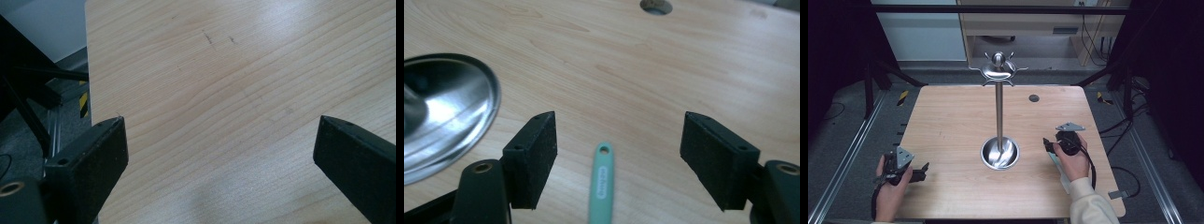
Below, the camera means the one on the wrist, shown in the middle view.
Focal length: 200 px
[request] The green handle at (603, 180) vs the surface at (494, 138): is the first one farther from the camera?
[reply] No
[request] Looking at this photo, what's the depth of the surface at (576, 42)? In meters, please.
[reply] Close to 0.250 meters.
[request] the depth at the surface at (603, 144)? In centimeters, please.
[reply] Depth: 17.3 centimeters.
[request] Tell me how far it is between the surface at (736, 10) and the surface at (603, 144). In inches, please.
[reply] Around 12.0 inches.
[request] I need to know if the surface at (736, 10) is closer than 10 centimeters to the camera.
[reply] No
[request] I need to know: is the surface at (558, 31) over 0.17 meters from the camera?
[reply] Yes
